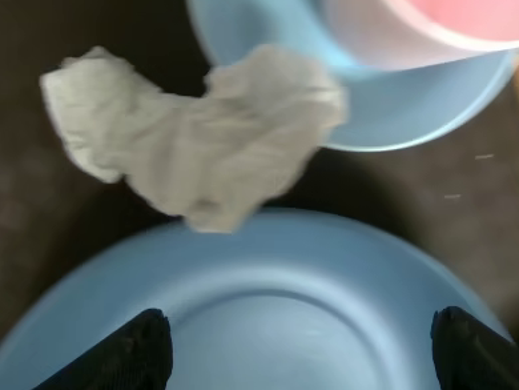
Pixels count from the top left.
> What direction should the gripper shift laterally to get farther from the crumpled white tissue?
right
> which direction does the crumpled white tissue need to be dragged to reach the dark blue bowl at 296,289, right or left?
right
> in the photo, does the dark blue bowl at 296,289 have to go down or up to get to the crumpled white tissue?
up
